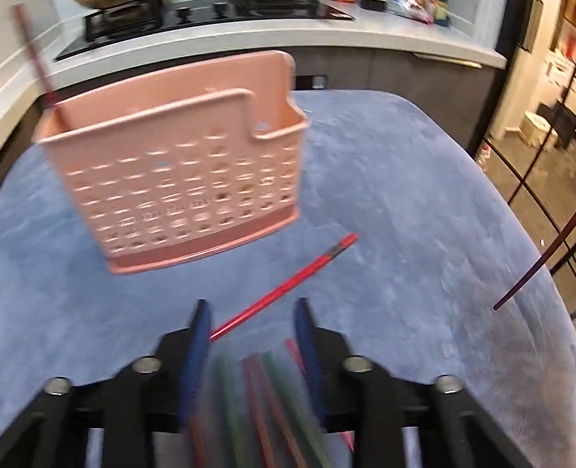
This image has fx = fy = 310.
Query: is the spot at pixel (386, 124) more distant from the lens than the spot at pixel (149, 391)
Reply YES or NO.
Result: YES
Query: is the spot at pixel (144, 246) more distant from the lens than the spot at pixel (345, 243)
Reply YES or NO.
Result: NO
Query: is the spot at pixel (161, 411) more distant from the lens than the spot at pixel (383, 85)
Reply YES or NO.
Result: NO
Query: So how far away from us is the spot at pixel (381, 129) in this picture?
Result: 41.4 centimetres
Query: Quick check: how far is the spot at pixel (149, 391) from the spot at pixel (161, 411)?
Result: 0.9 centimetres
